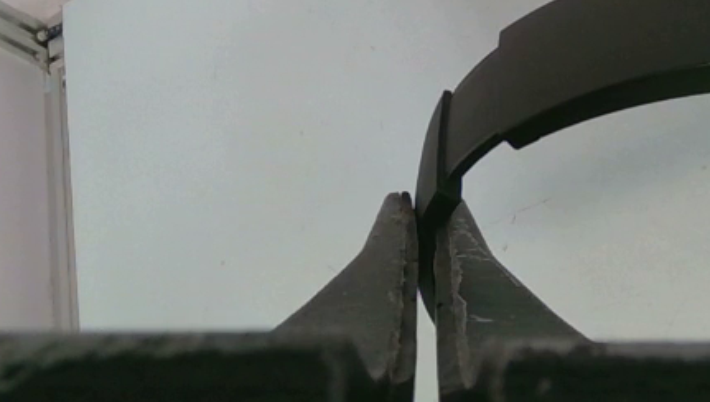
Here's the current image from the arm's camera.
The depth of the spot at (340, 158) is 54 cm.
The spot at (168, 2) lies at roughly 67 cm from the camera.
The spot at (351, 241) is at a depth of 52 cm.
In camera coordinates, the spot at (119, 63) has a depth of 68 cm.
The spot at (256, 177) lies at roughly 57 cm from the camera.
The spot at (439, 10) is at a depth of 53 cm.
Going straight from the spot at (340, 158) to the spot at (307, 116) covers 5 cm.
